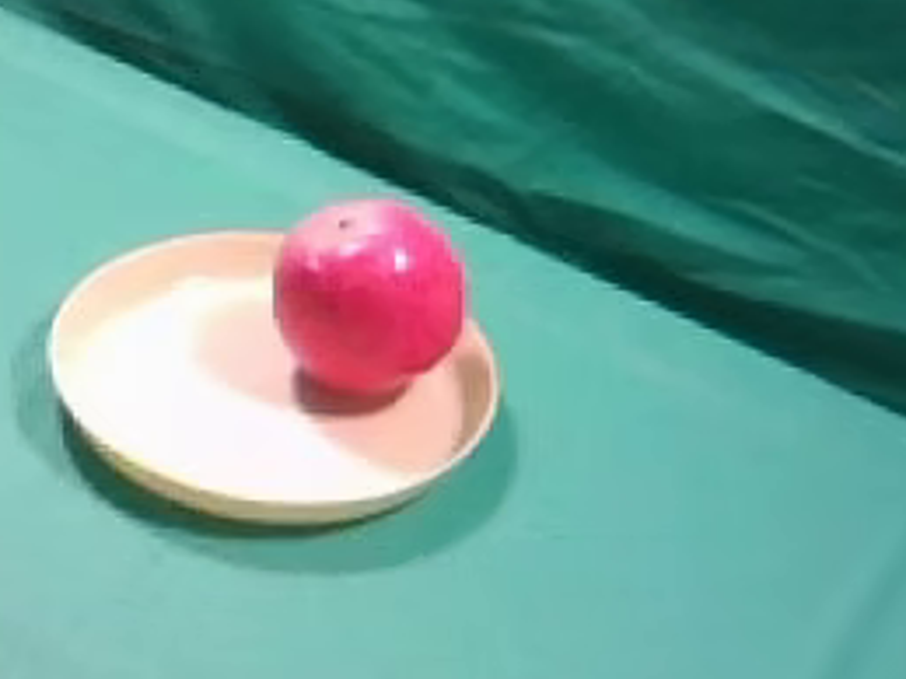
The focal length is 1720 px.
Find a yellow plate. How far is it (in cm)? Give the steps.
Pixel: (173, 362)
Edge pixels: (72, 297), (451, 470)
Apparent span = sqrt((451 - 72)**2 + (470 - 297)**2) = 417 px
Actual span ~ 18.1 cm
Depth = focal length * actual span / apparent span = 1720 * 18.1 / 417 = 74.7 cm
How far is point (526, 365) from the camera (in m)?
0.766
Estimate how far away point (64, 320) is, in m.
0.723
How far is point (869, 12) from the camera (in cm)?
72.8
